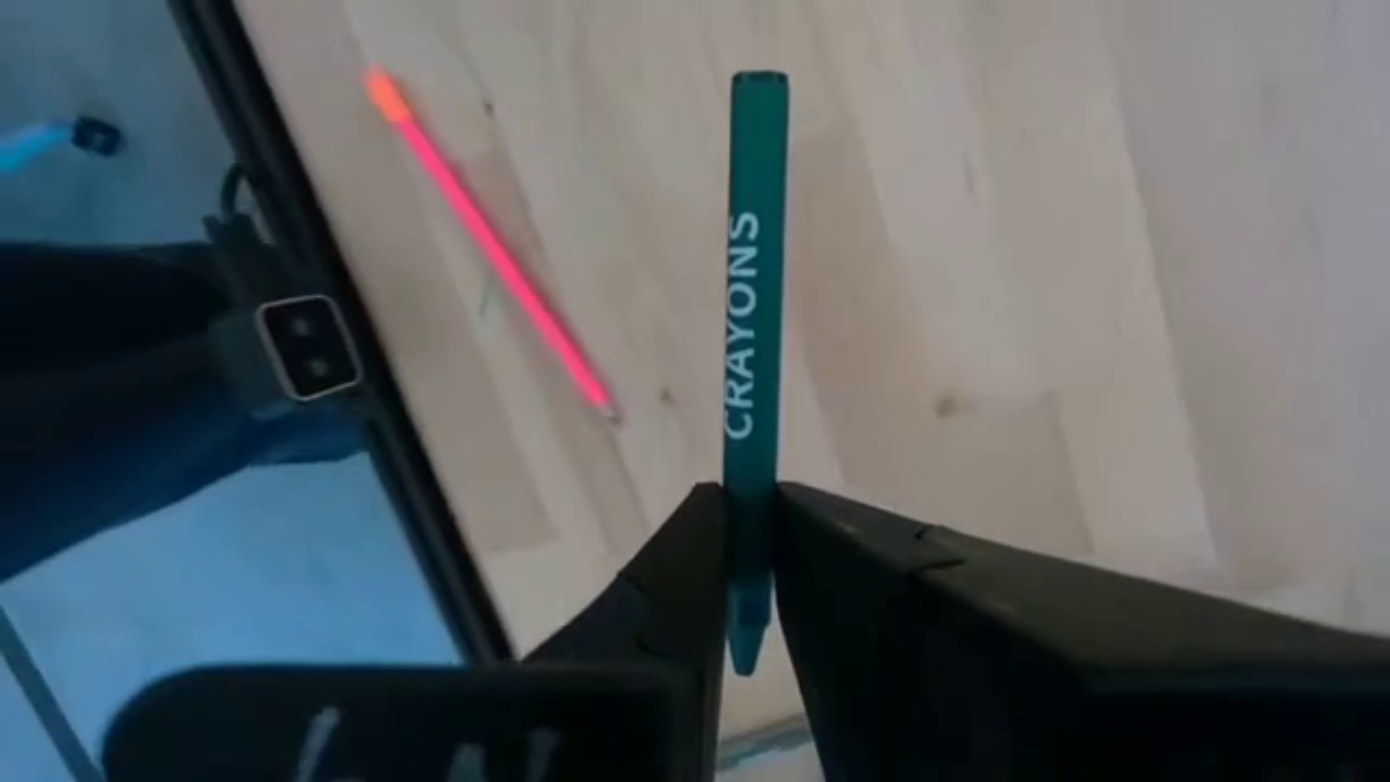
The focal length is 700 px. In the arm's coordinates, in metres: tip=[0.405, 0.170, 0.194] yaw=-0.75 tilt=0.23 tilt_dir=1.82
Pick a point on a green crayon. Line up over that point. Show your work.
Green crayon: pixel (746, 326)
Going straight down, the gripper lands at: (763, 505)
Error right in the picture ≈ -0.003 m
Error up in the picture ≈ 0.028 m
Picture right, in the arm's axes = (cos(yaw), sin(yaw)) = (cos(-0.75), sin(-0.75)) = (0.732, -0.682)
Picture up, in the arm's axes = (-sin(yaw), cos(yaw)) = (0.682, 0.732)
Move = error right × picture right + error up × picture up = -0.003 × (0.732, -0.682) + 0.028 × (0.682, 0.732) = (0.017, 0.023) m
Goal = tip + move = (0.405, 0.170) + (0.017, 0.023) = (0.422, 0.193) m
Distance to move = √(0.017² + 0.023²) = 0.029 m
Already lined up (within 0.02 m)? 0.029 ≥ 0.02, so no
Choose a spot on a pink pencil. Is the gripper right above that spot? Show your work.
Pink pencil: pixel (489, 240)
Going straight down, the gripper lands at: (763, 505)
Error right in the picture ≈ -0.145 m
Error up in the picture ≈ 0.035 m
Picture right, in the arm's axes = (cos(yaw), sin(yaw)) = (cos(-0.75), sin(-0.75)) = (0.732, -0.682)
Picture up, in the arm's axes = (-sin(yaw), cos(yaw)) = (0.682, 0.732)
Move = error right × picture right + error up × picture up = -0.145 × (0.732, -0.682) + 0.035 × (0.682, 0.732) = (-0.082, 0.125) m
Goal = tip + move = (0.405, 0.170) + (-0.082, 0.125) = (0.323, 0.295) m
Distance to move = √((-0.082)² + 0.125²) = 0.149 m
Lined up (within 0.02 m)? 0.149 ≥ 0.02, so no
